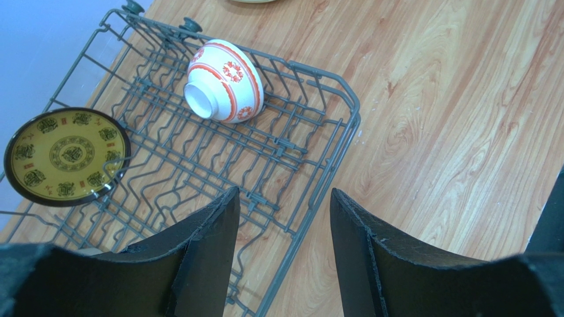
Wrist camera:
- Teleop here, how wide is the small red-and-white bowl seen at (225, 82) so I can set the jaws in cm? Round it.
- Just about 10 cm.
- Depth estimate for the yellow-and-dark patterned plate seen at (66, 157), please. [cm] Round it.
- The yellow-and-dark patterned plate seen at (66, 157) sits about 41 cm away.
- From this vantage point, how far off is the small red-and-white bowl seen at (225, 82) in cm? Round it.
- About 34 cm from the camera.
